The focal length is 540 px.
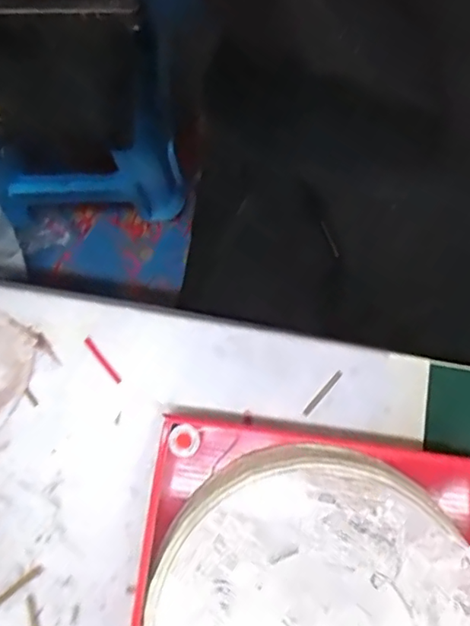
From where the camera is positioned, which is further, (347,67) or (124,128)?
(124,128)

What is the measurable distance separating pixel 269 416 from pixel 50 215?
81.6 cm

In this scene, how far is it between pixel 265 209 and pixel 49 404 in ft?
0.78

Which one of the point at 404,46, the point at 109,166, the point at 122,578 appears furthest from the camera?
the point at 109,166

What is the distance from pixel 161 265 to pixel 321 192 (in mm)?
683

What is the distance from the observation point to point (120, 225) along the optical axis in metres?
1.13

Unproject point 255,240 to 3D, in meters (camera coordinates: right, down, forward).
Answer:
(0.018, -0.064, 0.470)

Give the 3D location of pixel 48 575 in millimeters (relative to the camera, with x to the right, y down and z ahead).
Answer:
(-127, 177, 371)

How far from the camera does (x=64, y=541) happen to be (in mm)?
374

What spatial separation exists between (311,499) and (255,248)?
220mm

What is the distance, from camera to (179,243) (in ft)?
3.65

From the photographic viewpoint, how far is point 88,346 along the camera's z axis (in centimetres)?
38.8

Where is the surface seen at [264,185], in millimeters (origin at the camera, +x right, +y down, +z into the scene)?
(25, -111, 459)

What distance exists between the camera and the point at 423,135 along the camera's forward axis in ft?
1.49

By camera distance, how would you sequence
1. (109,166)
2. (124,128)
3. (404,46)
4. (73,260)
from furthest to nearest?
(73,260)
(109,166)
(124,128)
(404,46)

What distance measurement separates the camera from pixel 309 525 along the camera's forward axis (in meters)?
0.33

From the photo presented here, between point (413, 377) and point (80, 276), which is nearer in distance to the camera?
point (413, 377)

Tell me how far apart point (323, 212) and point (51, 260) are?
31.06 inches

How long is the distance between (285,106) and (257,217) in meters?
0.10

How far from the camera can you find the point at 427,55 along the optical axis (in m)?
0.43

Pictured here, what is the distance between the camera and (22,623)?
1.204ft

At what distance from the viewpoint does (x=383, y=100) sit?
44.8 centimetres

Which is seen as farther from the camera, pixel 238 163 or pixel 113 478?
pixel 238 163
